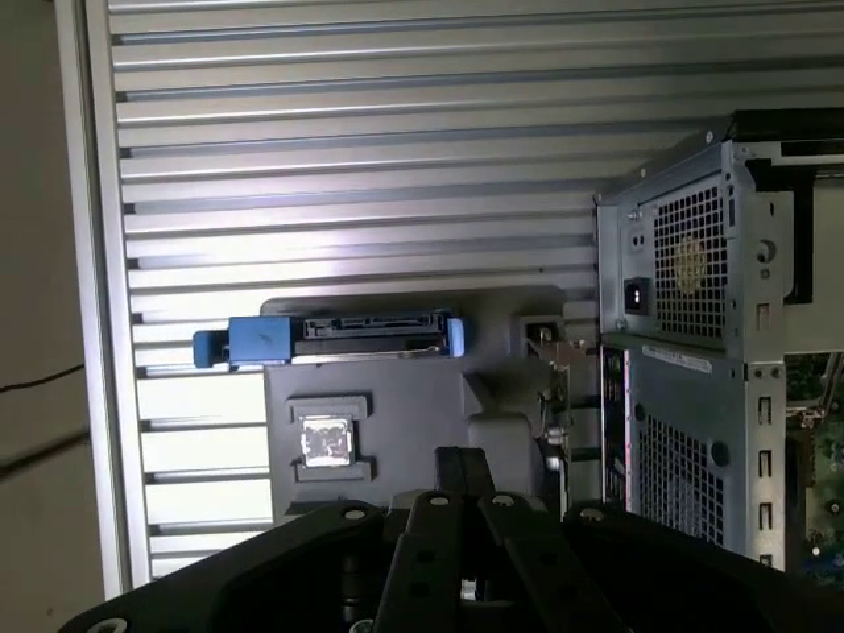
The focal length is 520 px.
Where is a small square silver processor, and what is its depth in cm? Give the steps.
Location: (326, 434)
Edge pixels: (301, 441), (352, 441)
Span in the image = 352 - 301 = 51 px
Actual span ≈ 3.6 cm
Depth = focal length × actual span / span in the image = 520 × 3.6 / 51 = 36.7 cm
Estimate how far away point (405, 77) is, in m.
0.371
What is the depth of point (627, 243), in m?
0.352
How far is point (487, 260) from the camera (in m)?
0.378
